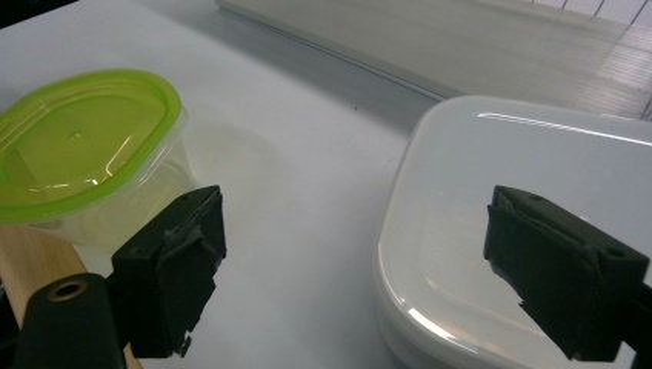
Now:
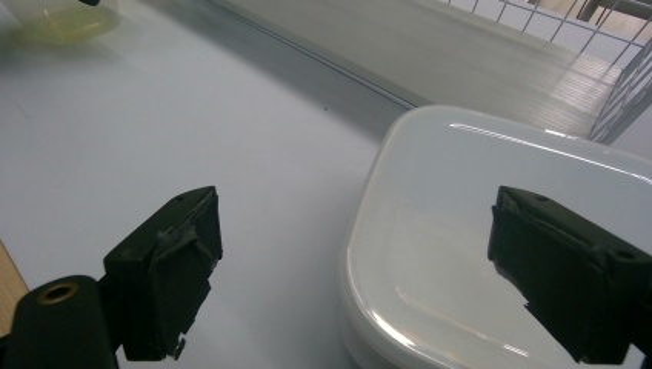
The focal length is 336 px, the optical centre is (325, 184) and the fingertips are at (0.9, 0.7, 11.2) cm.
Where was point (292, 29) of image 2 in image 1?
[320, 33]
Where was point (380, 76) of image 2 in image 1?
[409, 71]
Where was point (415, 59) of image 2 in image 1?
[445, 50]
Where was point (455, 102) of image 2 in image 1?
[489, 90]
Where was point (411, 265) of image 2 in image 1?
[444, 257]
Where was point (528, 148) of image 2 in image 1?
[569, 133]
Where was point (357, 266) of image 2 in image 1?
[389, 260]
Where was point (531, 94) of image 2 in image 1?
[573, 75]
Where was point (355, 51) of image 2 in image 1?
[383, 48]
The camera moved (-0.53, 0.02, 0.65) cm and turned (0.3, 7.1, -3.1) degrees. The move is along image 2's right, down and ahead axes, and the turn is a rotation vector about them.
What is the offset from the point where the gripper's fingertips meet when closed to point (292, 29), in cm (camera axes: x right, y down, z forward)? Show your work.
In image 1: (320, 33)
Lens distortion: small
Corrected for the turn = (320, 33) rotated by (-0.3, -7.1, 3.1) degrees = (286, 33)
Shift in x = 286 - 292 = -6 px, too small to triangulate
Depth by eye ≈ 28.8 cm
Right of the camera = (x - centre x) × depth / focal length = (292 - 325) × 28.8 / 336 = -2.8 cm
Down from the camera = (y - centre y) × depth / focal length = (29 - 184) × 28.8 / 336 = -13.3 cm
From the fingertips = (right, down, depth) - fingertips = (-2.8, -13.3, 28.8) - (0.9, 0.7, 11.2) = (-3.7, -14.0, 17.6) cm
Between the fingers? no
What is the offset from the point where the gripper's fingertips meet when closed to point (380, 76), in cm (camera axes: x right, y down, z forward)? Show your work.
In image 1: (409, 71)
Lens distortion: small
Corrected for the turn = (409, 71) rotated by (-0.3, -7.1, 3.1) degrees = (372, 79)
Shift in x = 372 - 380 = -8 px, too small to triangulate
Depth by eye ≈ 25.1 cm
Right of the camera = (x - centre x) × depth / focal length = (380 - 325) × 25.1 / 336 = 4.1 cm
Down from the camera = (y - centre y) × depth / focal length = (76 - 184) × 25.1 / 336 = -8.1 cm
From the fingertips = (right, down, depth) - fingertips = (4.1, -8.1, 25.1) - (0.9, 0.7, 11.2) = (3.2, -8.8, 13.9) cm
Between the fingers? no
